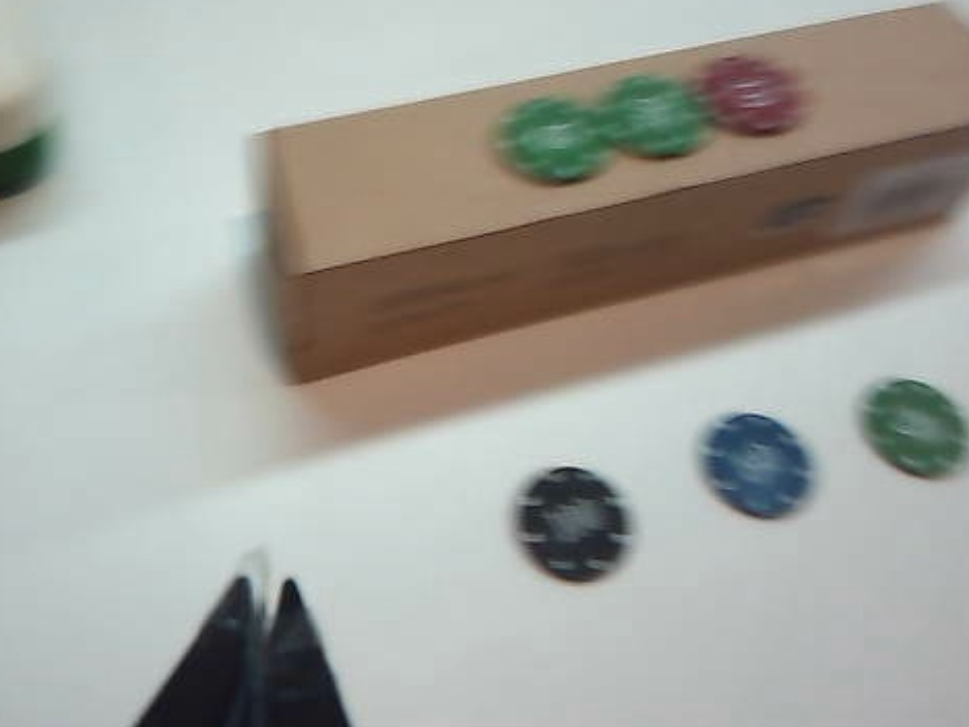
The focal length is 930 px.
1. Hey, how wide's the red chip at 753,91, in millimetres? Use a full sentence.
From the image, the width of the red chip at 753,91 is estimated at 39 mm.
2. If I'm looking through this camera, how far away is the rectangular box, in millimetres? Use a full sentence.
The rectangular box is at a depth of 326 mm.
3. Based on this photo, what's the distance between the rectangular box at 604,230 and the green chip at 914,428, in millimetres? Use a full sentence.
The straight-line distance between the rectangular box and the green chip at 914,428 is 138 mm.
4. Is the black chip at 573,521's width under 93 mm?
Yes.
